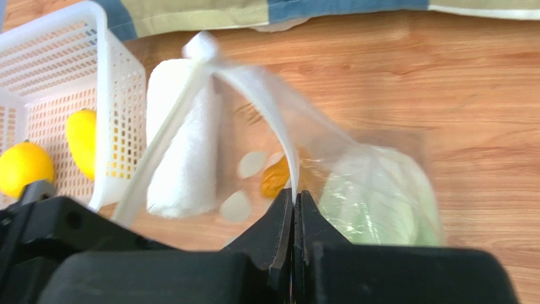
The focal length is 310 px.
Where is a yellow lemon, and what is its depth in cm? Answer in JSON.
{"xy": [82, 120], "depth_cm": 41.4}
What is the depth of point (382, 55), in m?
0.34
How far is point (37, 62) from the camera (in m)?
0.45
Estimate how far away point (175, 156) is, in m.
0.34
